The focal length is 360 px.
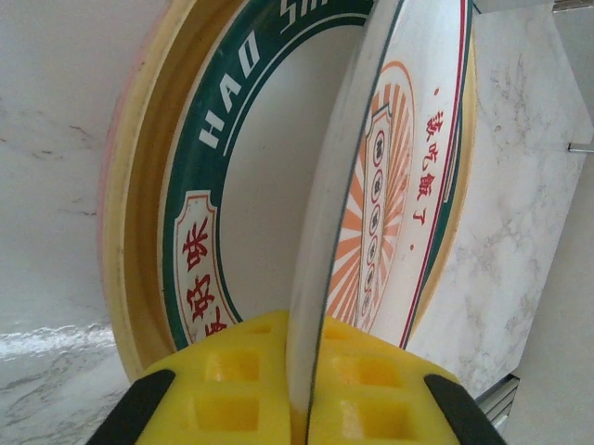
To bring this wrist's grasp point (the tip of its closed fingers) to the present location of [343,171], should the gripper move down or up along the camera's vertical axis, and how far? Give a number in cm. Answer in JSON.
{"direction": "up", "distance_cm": 3.7}

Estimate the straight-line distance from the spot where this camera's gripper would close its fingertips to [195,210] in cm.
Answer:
4.8

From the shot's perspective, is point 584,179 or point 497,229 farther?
point 584,179

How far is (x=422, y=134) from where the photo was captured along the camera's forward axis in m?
0.167

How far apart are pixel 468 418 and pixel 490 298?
413 mm

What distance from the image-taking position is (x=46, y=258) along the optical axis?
10.1 centimetres

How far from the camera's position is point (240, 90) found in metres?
0.114

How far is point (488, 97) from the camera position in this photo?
0.275 meters

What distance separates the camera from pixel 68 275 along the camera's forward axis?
105 millimetres

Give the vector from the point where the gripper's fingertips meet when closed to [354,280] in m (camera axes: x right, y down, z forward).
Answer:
(0.020, -0.008, 0.038)

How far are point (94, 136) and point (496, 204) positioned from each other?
0.348 metres

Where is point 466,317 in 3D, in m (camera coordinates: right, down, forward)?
(0.173, 0.098, 0.366)

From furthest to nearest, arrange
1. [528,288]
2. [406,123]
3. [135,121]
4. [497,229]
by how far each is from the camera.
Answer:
[528,288], [497,229], [406,123], [135,121]

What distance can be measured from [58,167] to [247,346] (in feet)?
0.235

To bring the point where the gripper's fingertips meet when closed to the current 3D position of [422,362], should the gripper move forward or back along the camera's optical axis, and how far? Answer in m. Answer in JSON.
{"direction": "back", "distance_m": 0.028}

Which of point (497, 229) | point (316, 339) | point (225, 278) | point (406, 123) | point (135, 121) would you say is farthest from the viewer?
point (497, 229)

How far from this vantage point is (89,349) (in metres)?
0.115

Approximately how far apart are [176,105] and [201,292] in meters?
0.058

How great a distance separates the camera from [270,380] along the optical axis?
6.2 cm

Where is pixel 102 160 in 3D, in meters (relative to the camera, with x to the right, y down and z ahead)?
(-0.056, -0.017, 0.104)

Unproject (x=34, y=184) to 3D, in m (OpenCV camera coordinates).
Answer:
(-0.069, -0.010, 0.095)

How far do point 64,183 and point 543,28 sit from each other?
392 mm

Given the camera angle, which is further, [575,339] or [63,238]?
[575,339]

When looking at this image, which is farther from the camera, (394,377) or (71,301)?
(71,301)

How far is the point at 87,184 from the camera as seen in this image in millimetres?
103

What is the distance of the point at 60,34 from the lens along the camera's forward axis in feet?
0.298
